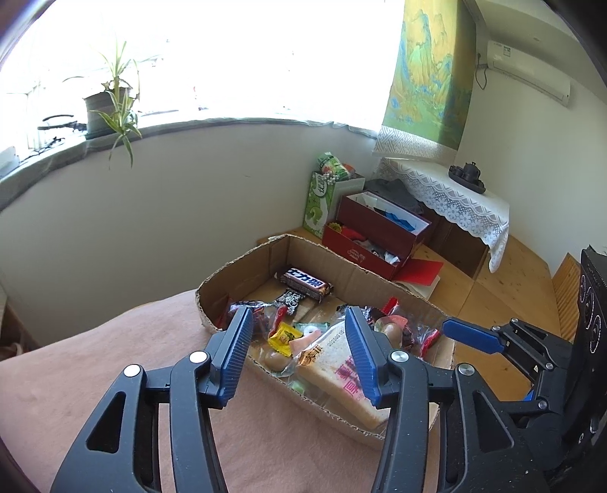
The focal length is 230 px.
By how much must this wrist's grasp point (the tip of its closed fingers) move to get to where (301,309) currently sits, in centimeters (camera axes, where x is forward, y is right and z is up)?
(16.1, 0.3, -3.9)

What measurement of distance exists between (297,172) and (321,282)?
58.6 cm

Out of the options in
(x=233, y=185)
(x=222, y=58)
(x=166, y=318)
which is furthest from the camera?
(x=222, y=58)

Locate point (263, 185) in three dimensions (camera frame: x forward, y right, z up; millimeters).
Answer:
(740, -119, 215)

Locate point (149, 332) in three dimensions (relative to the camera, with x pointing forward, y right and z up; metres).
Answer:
(0.229, -0.182, -0.099)

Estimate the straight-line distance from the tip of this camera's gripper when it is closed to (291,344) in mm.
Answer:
115

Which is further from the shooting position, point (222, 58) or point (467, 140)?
point (467, 140)

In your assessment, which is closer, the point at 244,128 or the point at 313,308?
the point at 313,308

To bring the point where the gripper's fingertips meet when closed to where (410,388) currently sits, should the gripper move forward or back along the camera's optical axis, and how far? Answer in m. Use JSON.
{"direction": "back", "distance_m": 0.072}

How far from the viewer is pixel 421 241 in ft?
2.431

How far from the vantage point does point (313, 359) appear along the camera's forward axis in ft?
0.657

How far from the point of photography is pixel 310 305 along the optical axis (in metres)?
0.299

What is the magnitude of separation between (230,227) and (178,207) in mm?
198

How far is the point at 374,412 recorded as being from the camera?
163 millimetres

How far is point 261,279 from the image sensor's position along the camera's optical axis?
321 mm

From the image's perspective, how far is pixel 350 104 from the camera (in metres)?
0.940

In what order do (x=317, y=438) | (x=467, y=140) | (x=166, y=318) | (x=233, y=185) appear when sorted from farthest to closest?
(x=467, y=140) → (x=233, y=185) → (x=166, y=318) → (x=317, y=438)

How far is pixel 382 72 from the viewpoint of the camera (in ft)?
2.536

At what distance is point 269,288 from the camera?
0.322 m

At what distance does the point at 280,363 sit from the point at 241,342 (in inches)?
5.52

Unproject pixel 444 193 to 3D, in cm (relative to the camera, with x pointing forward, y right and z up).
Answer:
(86.3, 64.1, 25.2)

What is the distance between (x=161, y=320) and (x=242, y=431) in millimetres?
167

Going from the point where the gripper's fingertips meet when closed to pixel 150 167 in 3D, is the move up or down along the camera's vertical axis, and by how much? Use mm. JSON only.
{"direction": "up", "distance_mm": 245}

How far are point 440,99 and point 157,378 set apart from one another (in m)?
1.742

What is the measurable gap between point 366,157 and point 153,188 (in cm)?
88.1

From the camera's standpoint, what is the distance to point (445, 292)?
2.464ft
